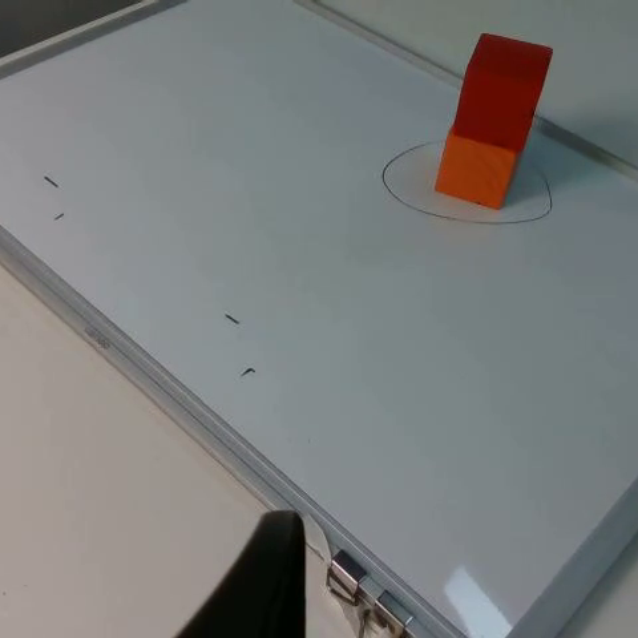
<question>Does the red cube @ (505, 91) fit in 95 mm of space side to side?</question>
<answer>Yes.</answer>
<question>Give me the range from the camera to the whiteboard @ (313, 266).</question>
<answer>538 mm.</answer>
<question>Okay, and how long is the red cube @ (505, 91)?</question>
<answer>68 mm.</answer>
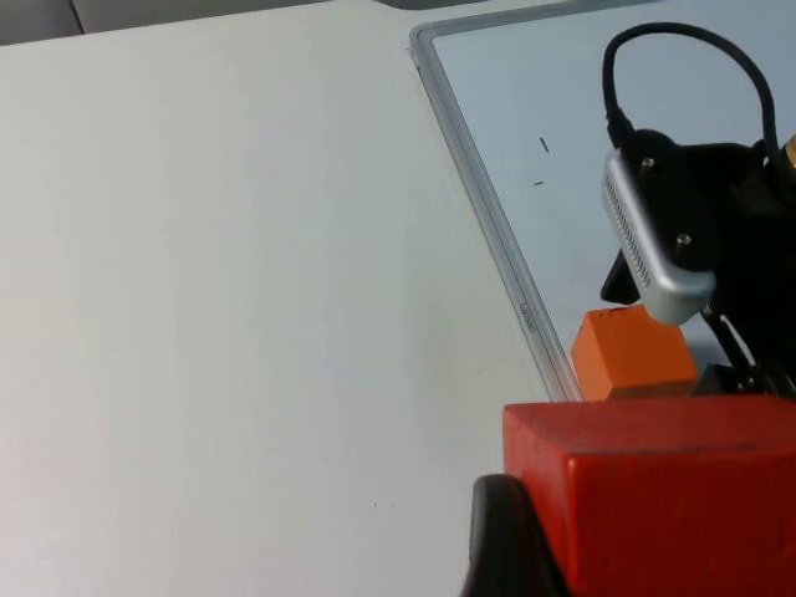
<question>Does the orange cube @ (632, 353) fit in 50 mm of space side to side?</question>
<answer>No.</answer>
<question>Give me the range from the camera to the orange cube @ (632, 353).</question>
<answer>420 mm.</answer>
